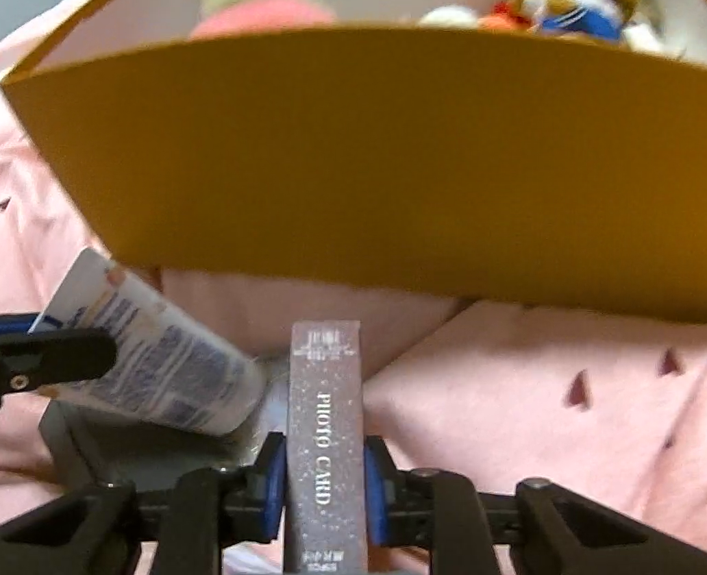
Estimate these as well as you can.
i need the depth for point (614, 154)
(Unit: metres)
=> 0.139 m or so.
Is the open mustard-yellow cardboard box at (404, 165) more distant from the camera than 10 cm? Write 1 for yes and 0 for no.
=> 1
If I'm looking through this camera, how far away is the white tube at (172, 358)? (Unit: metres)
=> It's roughly 0.181 m from the lens.
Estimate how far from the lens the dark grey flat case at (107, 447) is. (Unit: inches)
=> The depth is 7.2 in.
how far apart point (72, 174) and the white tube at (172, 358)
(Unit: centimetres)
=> I get 9.7 cm.
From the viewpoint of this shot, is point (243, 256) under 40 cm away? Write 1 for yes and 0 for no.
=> 1
